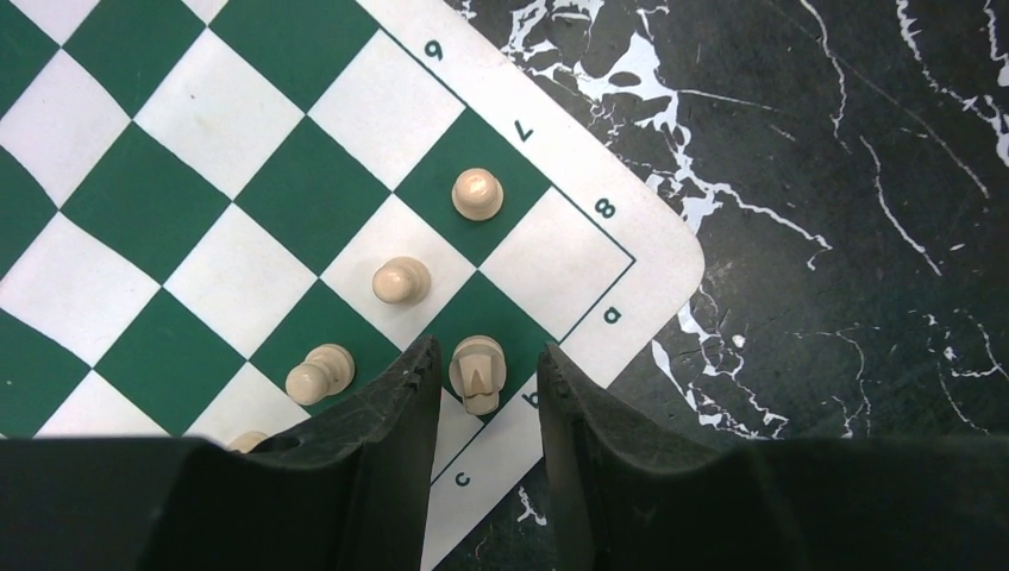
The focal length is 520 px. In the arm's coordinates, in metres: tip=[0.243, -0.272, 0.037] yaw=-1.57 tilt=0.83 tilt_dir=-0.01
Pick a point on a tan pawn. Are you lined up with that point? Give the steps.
Tan pawn: pixel (320, 377)
Going straight down, the gripper lands at: (486, 351)
Offset right in the picture: about -0.047 m
Offset up in the picture: about -0.007 m
Picture right, in the arm's axes = (cos(yaw), sin(yaw)) = (cos(-1.57), sin(-1.57)) = (0.001, -1.000)
Picture up, in the arm's axes = (-sin(yaw), cos(yaw)) = (1.000, 0.001)
Move = offset right * picture right + offset up * picture up = -0.047 * (0.001, -1.000) + (-0.007) * (1.000, 0.001) = (-0.007, 0.047) m
New position = tip + move = (0.243, -0.272) + (-0.007, 0.047) = (0.236, -0.225) m
Length of the move = sqrt((-0.007)^2 + 0.047^2) = 0.048 m
Lined up (within 0.02 m)? 0.048 >= 0.02, so no
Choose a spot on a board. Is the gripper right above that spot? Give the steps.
Board: pixel (243, 139)
Going straight down, the gripper lands at: (486, 351)
Offset right in the picture: about -0.078 m
Offset up in the picture: about 0.065 m
Picture right, in the arm's axes = (cos(yaw), sin(yaw)) = (cos(-1.57), sin(-1.57)) = (0.001, -1.000)
Picture up, in the arm's axes = (-sin(yaw), cos(yaw)) = (1.000, 0.001)
Move = offset right * picture right + offset up * picture up = -0.078 * (0.001, -1.000) + 0.065 * (1.000, 0.001) = (0.065, 0.078) m
New position = tip + move = (0.243, -0.272) + (0.065, 0.078) = (0.308, -0.194) m
Length of the move = sqrt(0.065^2 + 0.078^2) = 0.102 m
Lined up (within 0.02 m)? 0.102 >= 0.02, so no
